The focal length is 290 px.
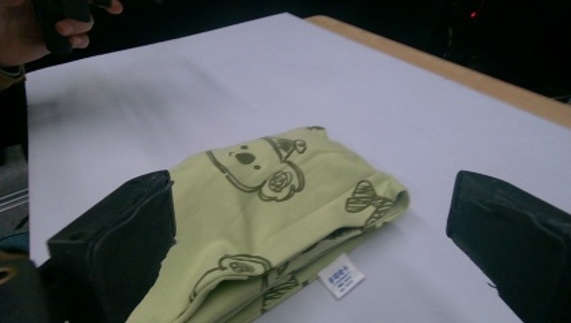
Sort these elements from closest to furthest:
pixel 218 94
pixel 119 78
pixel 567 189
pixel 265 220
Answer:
pixel 265 220
pixel 567 189
pixel 218 94
pixel 119 78

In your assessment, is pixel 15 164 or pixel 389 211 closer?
pixel 389 211

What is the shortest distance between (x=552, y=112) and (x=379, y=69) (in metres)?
0.229

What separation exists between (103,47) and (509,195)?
2.251 ft

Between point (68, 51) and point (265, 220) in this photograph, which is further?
point (68, 51)

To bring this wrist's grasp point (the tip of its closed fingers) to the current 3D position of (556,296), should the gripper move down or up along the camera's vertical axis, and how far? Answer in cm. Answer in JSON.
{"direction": "down", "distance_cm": 2.1}

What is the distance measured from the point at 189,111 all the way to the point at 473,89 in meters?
0.371

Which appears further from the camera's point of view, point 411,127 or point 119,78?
point 119,78

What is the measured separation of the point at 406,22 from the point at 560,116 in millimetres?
1421

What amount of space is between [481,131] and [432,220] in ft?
0.487

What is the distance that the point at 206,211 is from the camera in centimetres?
19.9

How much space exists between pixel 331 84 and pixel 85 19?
280mm

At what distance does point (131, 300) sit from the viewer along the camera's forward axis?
6.5 centimetres

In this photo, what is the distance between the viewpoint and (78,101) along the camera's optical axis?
15.20 inches

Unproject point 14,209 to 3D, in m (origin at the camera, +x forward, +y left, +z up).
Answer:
(1.116, 1.038, -0.184)

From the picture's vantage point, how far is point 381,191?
0.226m

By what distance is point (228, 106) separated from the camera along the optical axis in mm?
362

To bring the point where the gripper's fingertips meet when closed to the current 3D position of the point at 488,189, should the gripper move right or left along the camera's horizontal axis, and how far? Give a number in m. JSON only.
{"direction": "right", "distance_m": 0.043}

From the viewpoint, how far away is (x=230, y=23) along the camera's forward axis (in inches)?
26.35

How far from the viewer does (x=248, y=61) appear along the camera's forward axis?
46.6cm

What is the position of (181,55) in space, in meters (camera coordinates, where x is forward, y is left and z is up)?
(0.490, 0.174, 0.177)

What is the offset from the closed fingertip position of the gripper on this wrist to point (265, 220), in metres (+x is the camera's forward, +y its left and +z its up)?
(0.087, 0.022, -0.033)

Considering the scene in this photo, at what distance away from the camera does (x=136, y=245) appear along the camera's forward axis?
6.7cm

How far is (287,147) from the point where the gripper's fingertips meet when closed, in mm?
126

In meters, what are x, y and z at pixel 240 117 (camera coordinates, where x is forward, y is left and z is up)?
(0.341, 0.052, 0.051)

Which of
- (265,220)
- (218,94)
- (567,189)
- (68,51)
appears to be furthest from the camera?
(218,94)

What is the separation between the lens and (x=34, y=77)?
1.457 feet
